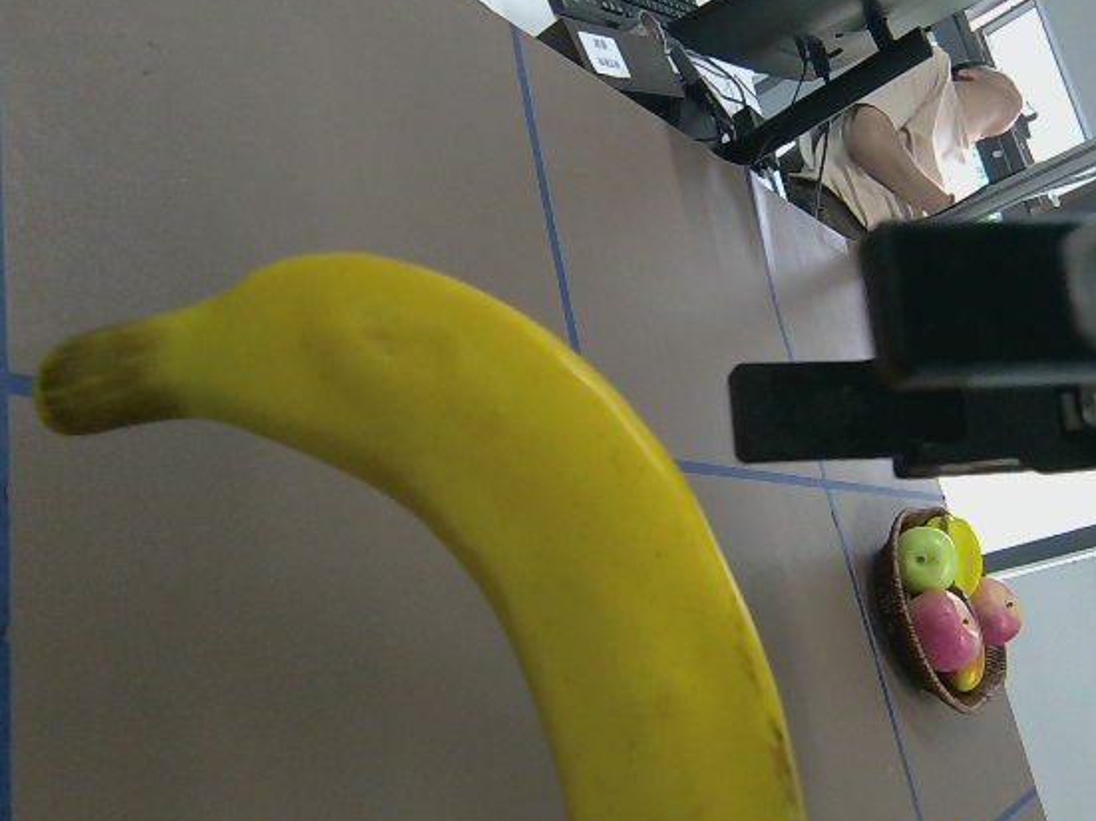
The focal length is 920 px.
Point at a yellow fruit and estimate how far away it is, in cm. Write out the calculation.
Position in the image: (372, 364)
Edges: (205, 300), (800, 800)
Span in pixels = sqrt((800 - 205)^2 + (800 - 300)^2) = 777 px
Actual span ≈ 12.6 cm
Distance = focal length * actual span / span in pixels = 920 * 12.6 / 777 = 14.9 cm
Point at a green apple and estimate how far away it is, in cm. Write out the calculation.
Position in the image: (925, 551)
Edges: (927, 527), (927, 589)
Span in pixels = 589 - 527 = 62 px
Actual span ≈ 6.9 cm
Distance = focal length * actual span / span in pixels = 920 * 6.9 / 62 = 102.4 cm
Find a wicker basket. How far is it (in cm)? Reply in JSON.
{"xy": [890, 597], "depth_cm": 98.2}
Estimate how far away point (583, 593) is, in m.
0.139
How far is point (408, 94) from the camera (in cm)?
65.3
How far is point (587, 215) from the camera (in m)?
0.793
